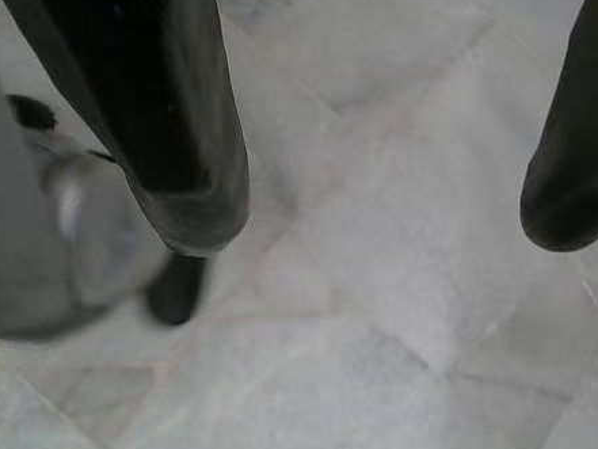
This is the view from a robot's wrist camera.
Operator: What depth would a depth sensor at the camera report for the point at (528, 441)?
Robot: 578 mm
Operator: which is nearer, the point at (232, 125) or the point at (334, 418)
Robot: the point at (232, 125)
Operator: Quick sanity check: the point at (426, 240) more than 1000 mm out from the camera? True or false?
Robot: false
Operator: How far is it from the point at (383, 18) over to the point at (232, 125)?
Robot: 634 mm
Operator: The point at (236, 125) closer than the point at (281, 434)? True or false?
Robot: true
Operator: Please tell me the depth of the point at (383, 18) as seen from the camera.
Robot: 660 mm
Operator: How far are the point at (236, 125) and the point at (528, 441) from each other?
Robot: 616 mm
